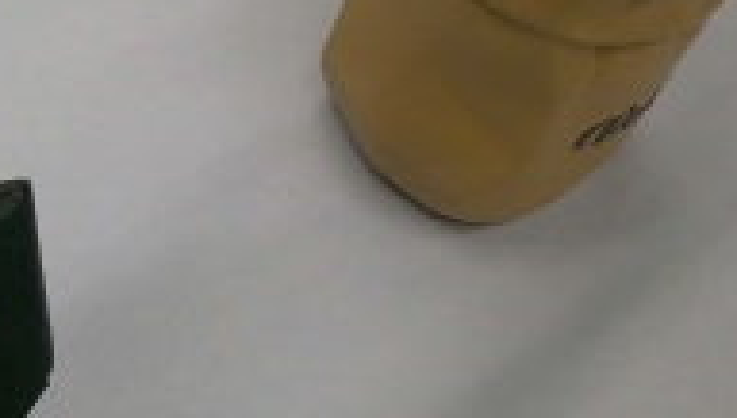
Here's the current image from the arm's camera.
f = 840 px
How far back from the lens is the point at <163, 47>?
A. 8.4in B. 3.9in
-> A
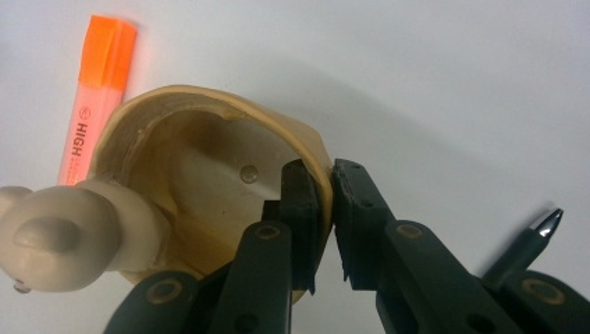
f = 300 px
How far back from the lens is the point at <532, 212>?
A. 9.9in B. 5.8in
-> B
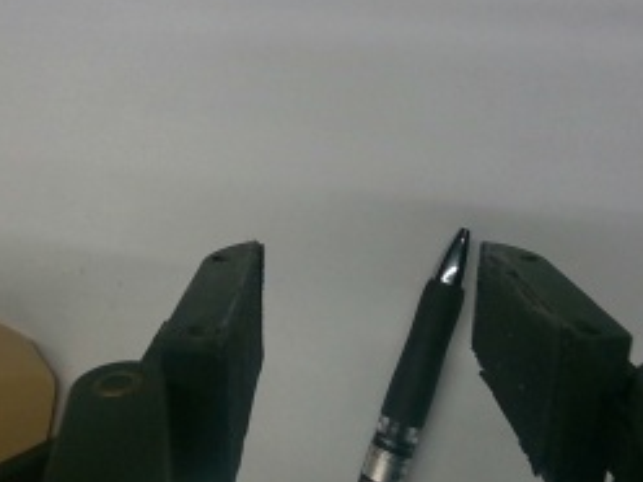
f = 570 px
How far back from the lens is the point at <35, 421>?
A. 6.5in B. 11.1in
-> A
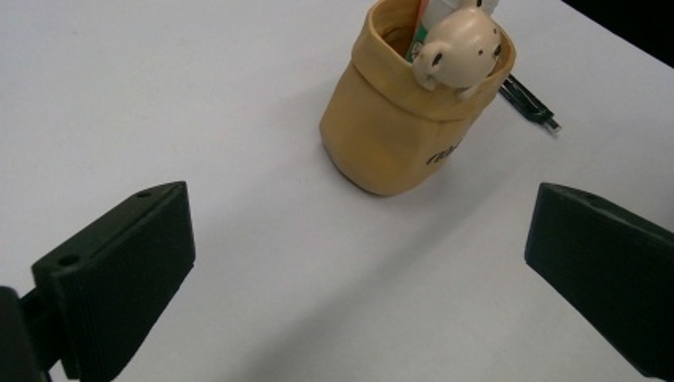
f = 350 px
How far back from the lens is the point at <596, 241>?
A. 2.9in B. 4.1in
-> A
